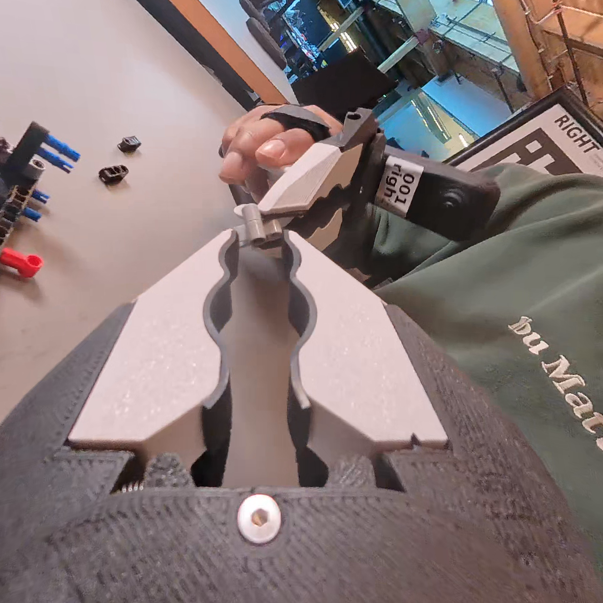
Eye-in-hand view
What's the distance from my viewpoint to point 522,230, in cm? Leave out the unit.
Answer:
34.1
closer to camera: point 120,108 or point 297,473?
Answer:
point 297,473
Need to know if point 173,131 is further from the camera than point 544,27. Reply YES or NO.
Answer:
NO
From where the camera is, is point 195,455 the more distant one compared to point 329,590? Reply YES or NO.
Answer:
YES
